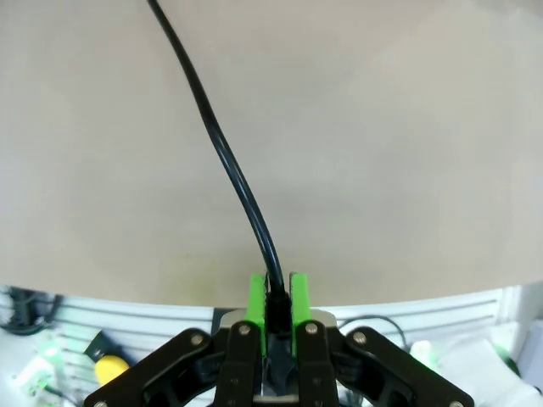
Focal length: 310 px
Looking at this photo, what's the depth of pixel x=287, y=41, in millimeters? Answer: 239
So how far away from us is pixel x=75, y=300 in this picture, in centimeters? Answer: 39.9
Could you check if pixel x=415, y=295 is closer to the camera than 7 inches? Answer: no
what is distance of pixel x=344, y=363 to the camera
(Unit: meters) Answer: 0.097
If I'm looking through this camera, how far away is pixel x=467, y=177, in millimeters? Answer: 253
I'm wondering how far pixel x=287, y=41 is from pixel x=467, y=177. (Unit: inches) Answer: 8.2
